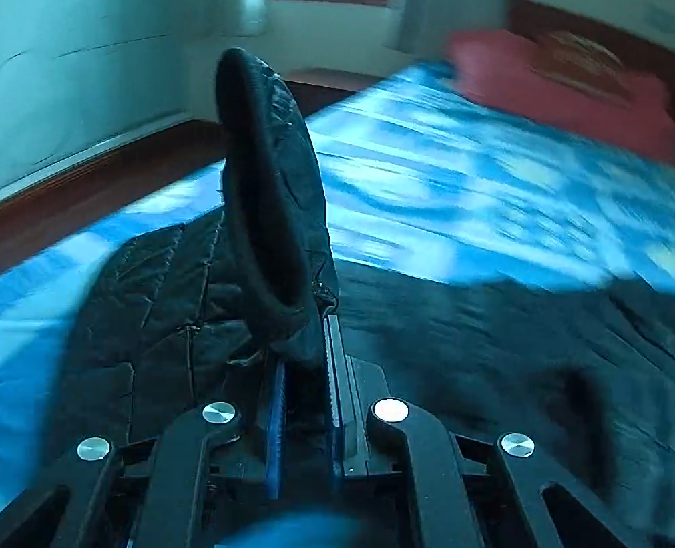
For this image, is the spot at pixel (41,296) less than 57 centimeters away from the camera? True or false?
true
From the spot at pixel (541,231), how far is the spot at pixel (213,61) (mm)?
1939 millimeters
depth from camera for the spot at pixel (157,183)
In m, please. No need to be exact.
1.62 meters
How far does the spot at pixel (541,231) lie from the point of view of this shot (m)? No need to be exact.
0.48 meters
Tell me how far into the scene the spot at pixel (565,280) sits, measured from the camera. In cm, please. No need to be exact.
40 centimeters
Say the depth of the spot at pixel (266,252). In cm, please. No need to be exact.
9 centimeters
